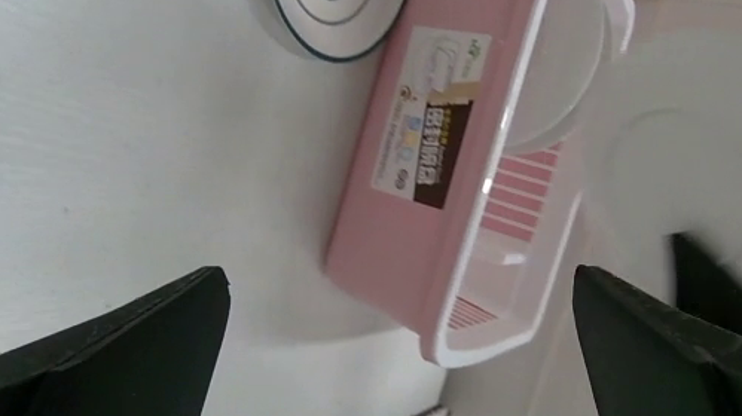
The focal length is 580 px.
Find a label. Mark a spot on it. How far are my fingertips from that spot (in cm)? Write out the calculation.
Where the fingertips would meet: pixel (396, 278), depth ≈ 14.9 cm
Label: pixel (442, 69), depth ≈ 49.5 cm
Ahead = object depth − fingertip depth = 49.5 − 14.9 = 34.6 cm
Right of the fingertips ≈ 2.5 cm
Down from the fingertips ≈ -14.0 cm
Distance = √(ahead² + right² + down²) = √(34.6² + 2.5² + (-14.0)²) = 37.4 cm
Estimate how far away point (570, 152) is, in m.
0.718
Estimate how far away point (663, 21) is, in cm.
87.9
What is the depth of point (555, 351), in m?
0.918
